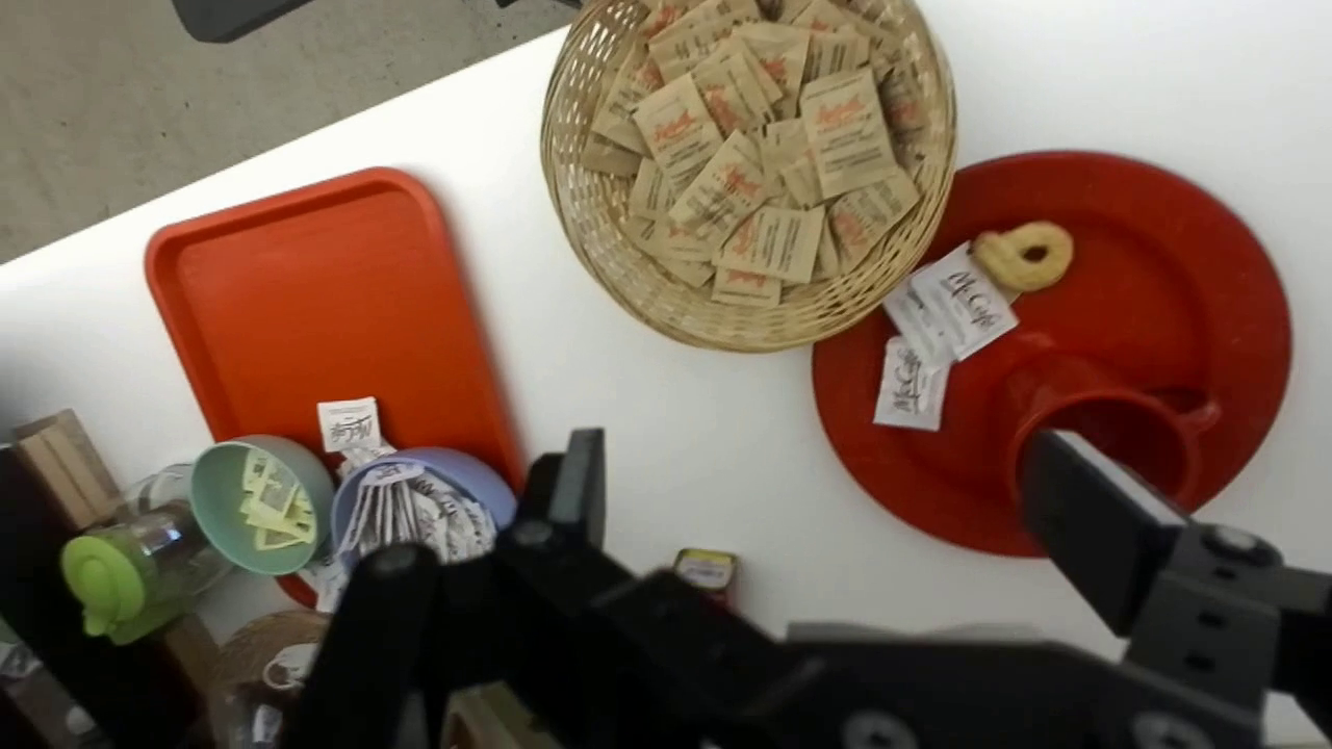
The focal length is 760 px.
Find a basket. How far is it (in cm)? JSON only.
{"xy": [671, 306], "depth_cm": 44.6}
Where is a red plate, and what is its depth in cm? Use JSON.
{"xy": [1156, 276], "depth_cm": 43.3}
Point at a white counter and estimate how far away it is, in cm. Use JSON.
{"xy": [666, 415], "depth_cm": 55.6}
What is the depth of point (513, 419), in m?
0.590
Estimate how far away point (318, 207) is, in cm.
56.6
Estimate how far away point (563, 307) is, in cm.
54.8
